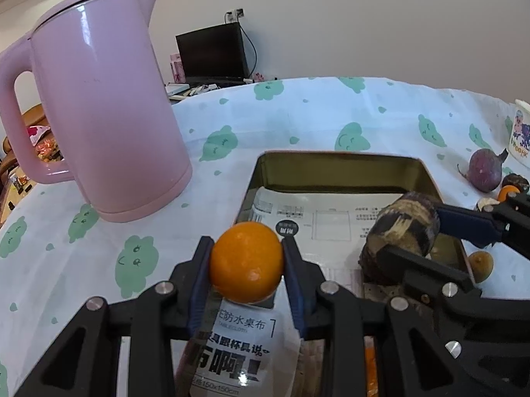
In this photo, the way the orange near (246,263) must go, left or right, to reach the pink kettle is left.
Pushing the pink kettle to the orange near (246,263) moves it, in depth from the camera, closer
For the orange near (246,263) versus the pink kettle in the camera frame, the vertical direction is down.
